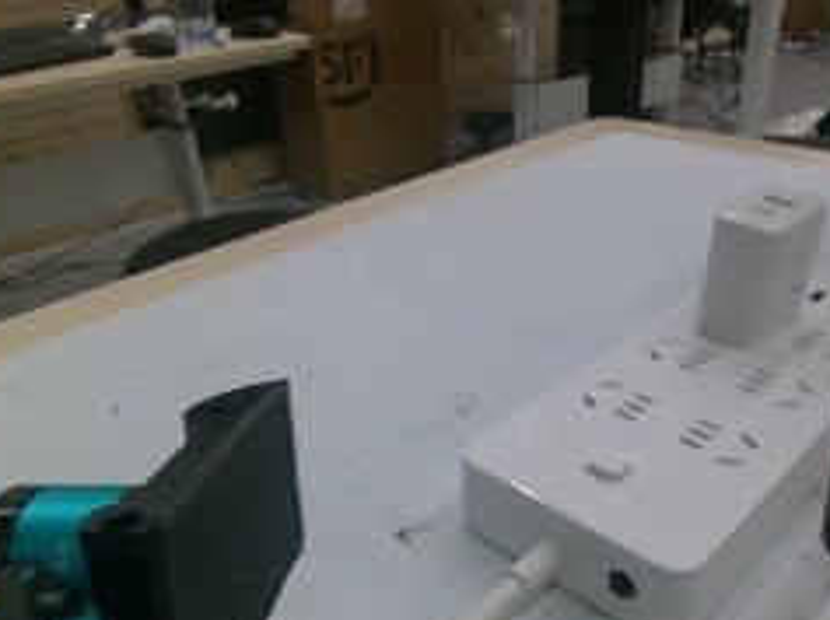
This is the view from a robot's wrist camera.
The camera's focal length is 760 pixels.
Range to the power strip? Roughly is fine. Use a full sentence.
The camera sees the power strip at a depth of 9 inches.
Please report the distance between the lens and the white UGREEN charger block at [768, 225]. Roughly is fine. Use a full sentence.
The image puts the white UGREEN charger block at [768, 225] at a depth of 11 inches.
